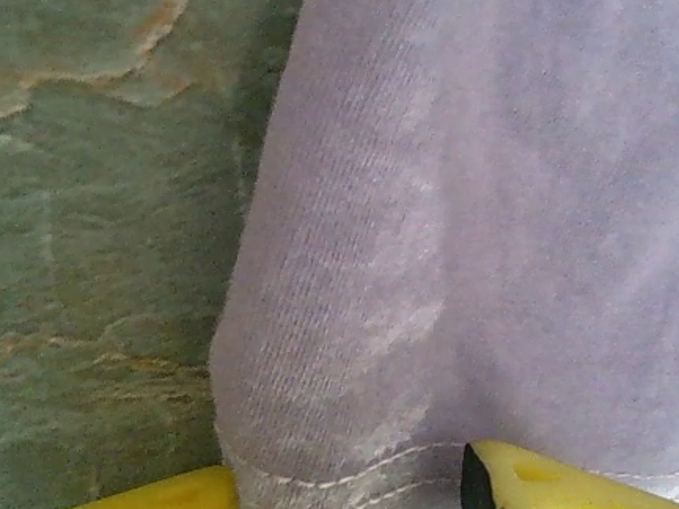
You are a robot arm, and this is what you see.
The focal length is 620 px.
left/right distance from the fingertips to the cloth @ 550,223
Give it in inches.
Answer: 1.2 in right or so.
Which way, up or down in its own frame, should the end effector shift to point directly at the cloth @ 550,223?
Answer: Go up.
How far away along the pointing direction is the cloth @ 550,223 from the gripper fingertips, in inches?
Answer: Approximately 0.7 in.
